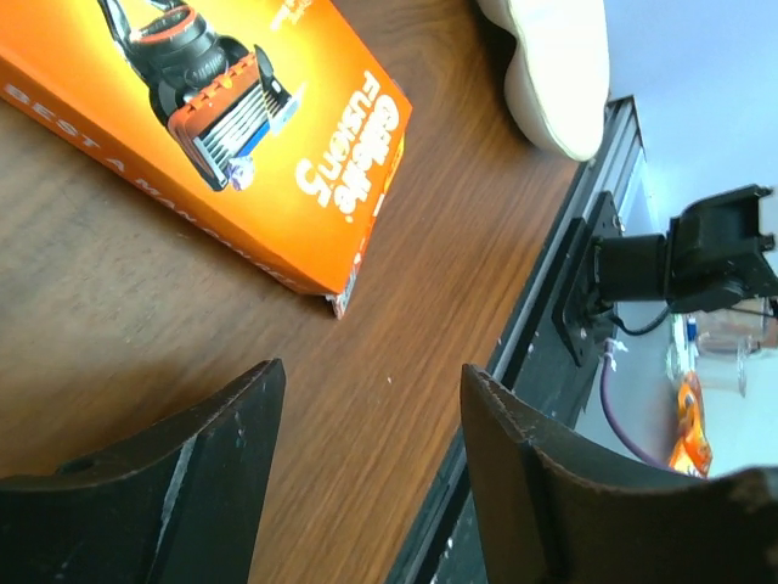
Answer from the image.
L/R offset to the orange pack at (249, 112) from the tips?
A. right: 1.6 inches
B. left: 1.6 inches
B

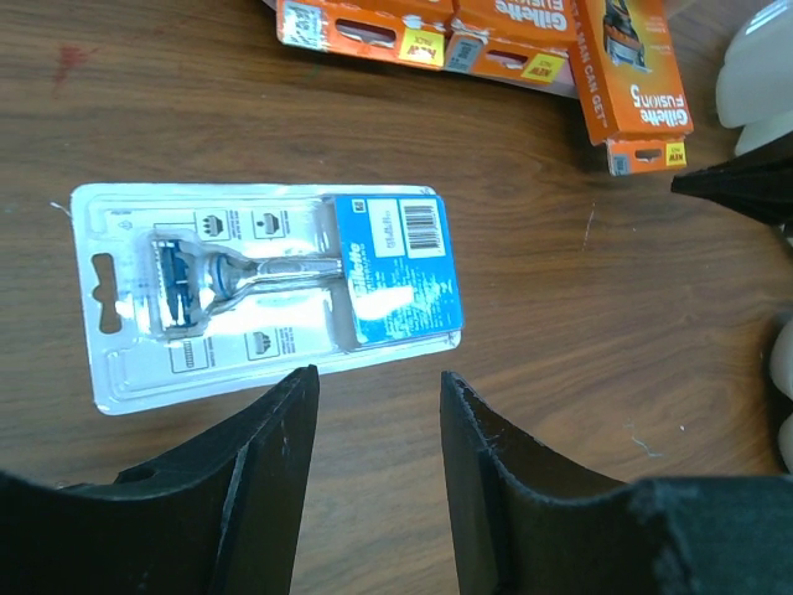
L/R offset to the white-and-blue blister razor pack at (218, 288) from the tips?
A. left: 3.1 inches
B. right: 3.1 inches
A

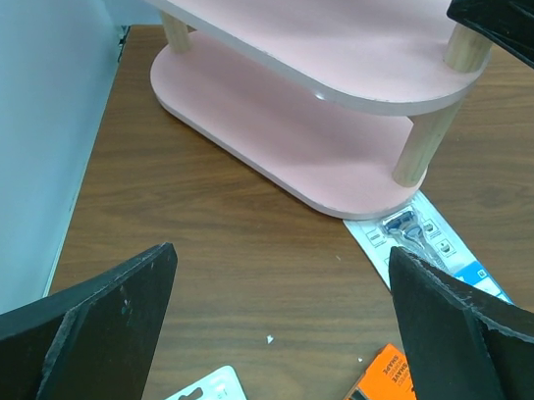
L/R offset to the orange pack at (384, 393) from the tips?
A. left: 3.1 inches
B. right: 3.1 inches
B

